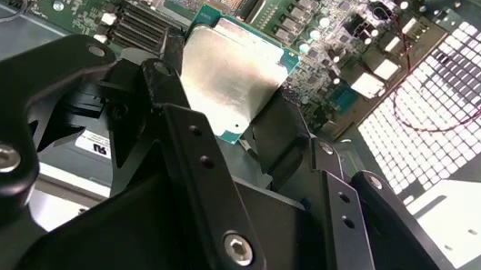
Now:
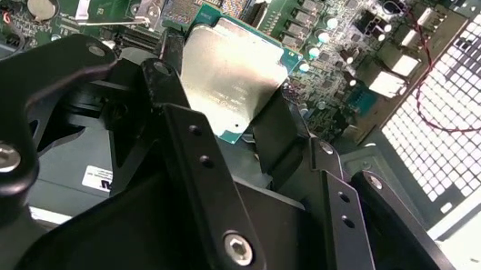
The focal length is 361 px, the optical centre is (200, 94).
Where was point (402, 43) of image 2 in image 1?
[386, 48]
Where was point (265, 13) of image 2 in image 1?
[262, 5]
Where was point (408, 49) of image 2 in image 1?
[391, 55]
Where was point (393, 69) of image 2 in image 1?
[375, 72]
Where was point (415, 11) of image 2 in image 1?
[401, 20]
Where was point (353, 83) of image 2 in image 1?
[336, 81]
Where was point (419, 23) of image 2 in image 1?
[403, 31]
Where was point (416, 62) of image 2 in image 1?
[397, 67]
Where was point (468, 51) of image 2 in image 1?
[444, 61]
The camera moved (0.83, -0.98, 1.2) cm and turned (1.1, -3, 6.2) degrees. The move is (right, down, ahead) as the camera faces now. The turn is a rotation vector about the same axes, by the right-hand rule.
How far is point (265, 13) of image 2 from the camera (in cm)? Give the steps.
Same point in image 1: (262, 5)
Lens distortion: small
With the camera's turn undone = (262, 5) rotated by (-1.1, 3, -6.2) degrees = (272, 4)
Disparity in y = 4 - 13 = -9 px, too small to triangulate
Depth by eye ≈ 26.6 cm
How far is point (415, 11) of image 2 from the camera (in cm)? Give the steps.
Same point in image 1: (401, 20)
Lens distortion: small
With the camera's turn undone = (401, 20) rotated by (-1.1, 3, -6.2) degrees = (416, 2)
Disparity in y = 2 - 11 = -9 px, too small to triangulate
Depth by eye ≈ 26.9 cm
